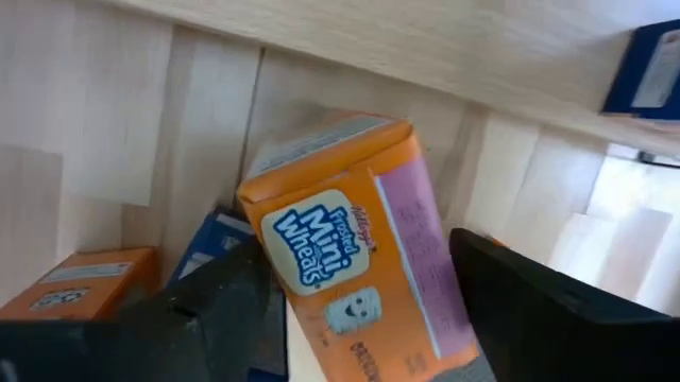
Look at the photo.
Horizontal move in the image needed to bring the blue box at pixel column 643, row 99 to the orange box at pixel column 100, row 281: left.
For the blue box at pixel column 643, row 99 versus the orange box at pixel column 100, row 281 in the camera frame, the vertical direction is up.
